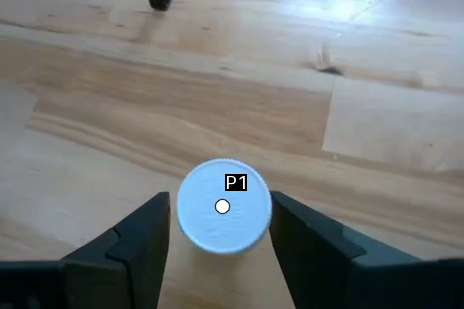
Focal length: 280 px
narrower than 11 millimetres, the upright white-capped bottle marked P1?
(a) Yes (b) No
b
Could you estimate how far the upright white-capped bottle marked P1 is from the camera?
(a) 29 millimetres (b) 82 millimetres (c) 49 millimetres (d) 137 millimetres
b
